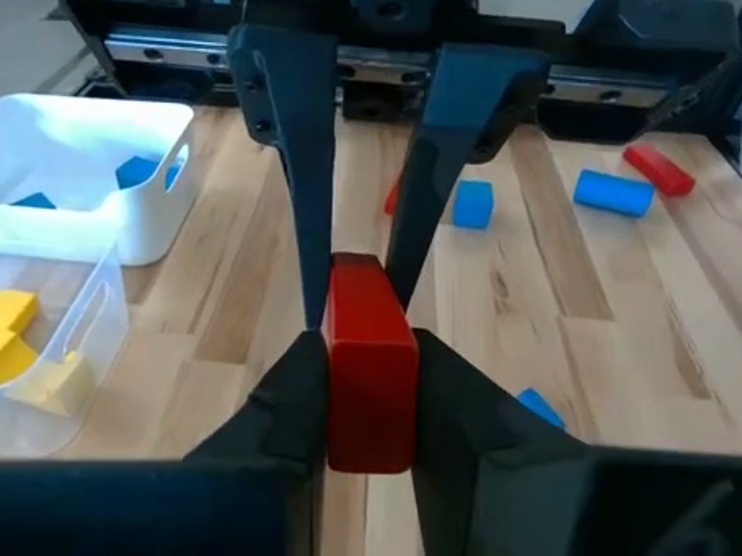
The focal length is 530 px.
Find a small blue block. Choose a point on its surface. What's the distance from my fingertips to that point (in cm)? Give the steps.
Where the fingertips would meet: at (365, 359), depth ~ 11.0 cm
Small blue block: at (473, 198), depth ~ 45.9 cm
Ahead = object depth - fingertip depth = 45.9 - 11.0 = 34.9 cm
Right of the fingertips ~ 12.6 cm
Down from the fingertips ~ -7.9 cm
Distance = sqrt(ahead**2 + right**2 + down**2) = sqrt(34.9**2 + 12.6**2 + (-7.9)**2) = 37.9 cm
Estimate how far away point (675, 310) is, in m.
0.40
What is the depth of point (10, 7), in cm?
349.8
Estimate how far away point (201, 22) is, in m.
0.16
